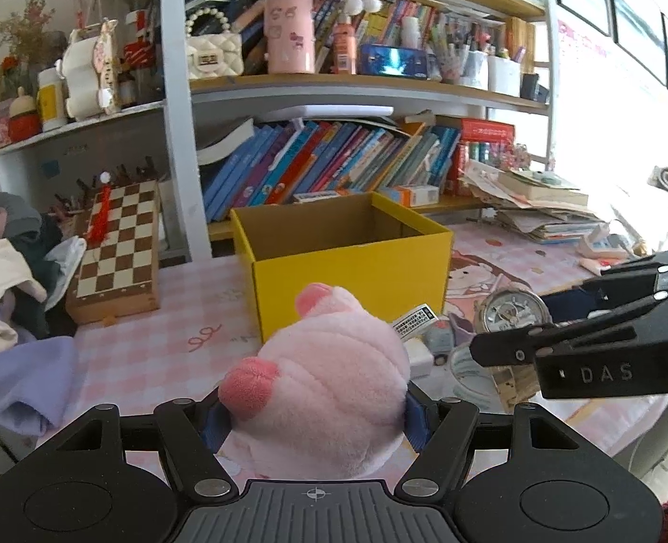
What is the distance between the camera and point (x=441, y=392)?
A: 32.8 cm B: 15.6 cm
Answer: A
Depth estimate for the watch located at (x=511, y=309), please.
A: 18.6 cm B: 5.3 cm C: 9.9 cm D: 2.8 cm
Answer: A
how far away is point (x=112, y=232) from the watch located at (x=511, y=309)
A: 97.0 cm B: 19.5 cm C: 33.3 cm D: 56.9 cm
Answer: D
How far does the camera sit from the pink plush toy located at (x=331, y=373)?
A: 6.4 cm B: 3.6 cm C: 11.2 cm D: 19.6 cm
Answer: C
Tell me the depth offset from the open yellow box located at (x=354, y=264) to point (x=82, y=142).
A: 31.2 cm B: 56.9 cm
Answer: A
